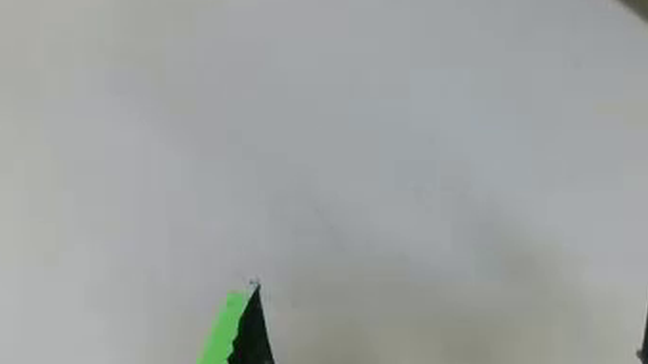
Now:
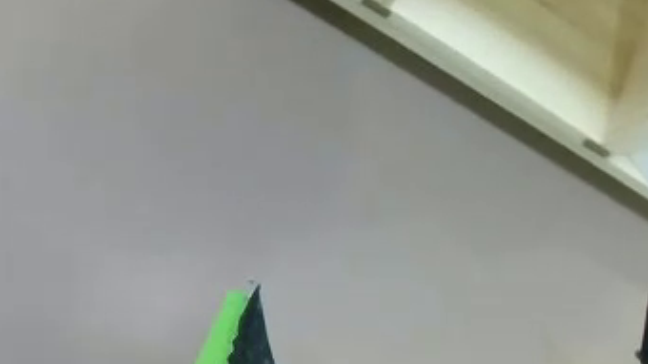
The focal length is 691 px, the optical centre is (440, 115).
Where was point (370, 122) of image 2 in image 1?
[532, 84]
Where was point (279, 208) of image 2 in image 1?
[335, 236]
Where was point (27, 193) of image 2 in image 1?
out of view
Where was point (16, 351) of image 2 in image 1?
out of view
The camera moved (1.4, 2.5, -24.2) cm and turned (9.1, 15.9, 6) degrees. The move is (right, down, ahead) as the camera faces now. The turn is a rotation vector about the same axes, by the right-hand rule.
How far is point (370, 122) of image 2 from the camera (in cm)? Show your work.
Match in image 1: (532, 84)
Lens distortion: small
Corrected for the turn = (532, 84) rotated by (-9.1, -15.9, -6) degrees = (341, 195)
Parallax in y = 195 - 122 = 73 px
Pixels from centre = 195 - 115 = 80 px
Depth = (focal length * move down - pixels from centre * move ahead) / parallax = (691 * 2.5 - 80 * (-24.2)) / 73 = (1727.5 - (-1936)) / 73 = 3663.5 / 73 = 50.2 cm
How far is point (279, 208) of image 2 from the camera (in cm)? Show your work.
Match in image 1: (335, 236)
Lens distortion: small
Corrected for the turn = (335, 236) rotated by (-9.1, -15.9, -6) degrees = (136, 393)
Parallax in y = 393 - 208 = 185 px
Pixels from centre = 393 - 115 = 278 px
Depth = (focal length * move down - pixels from centre * move ahead) / parallax = (691 * 2.5 - 278 * (-24.2)) / 185 = (1727.5 - (-6727.6)) / 185 = 8455.1 / 185 = 45.7 cm
